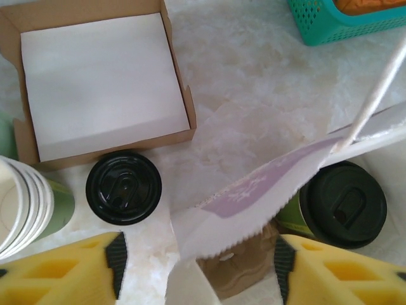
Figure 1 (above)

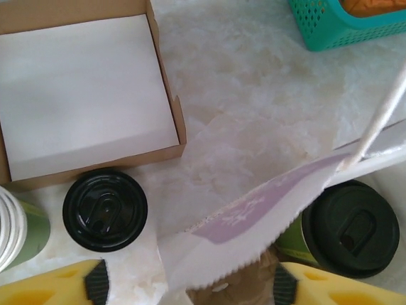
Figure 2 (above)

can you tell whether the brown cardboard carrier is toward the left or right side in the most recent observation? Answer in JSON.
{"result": "left"}
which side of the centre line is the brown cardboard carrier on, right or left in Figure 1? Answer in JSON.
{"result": "left"}
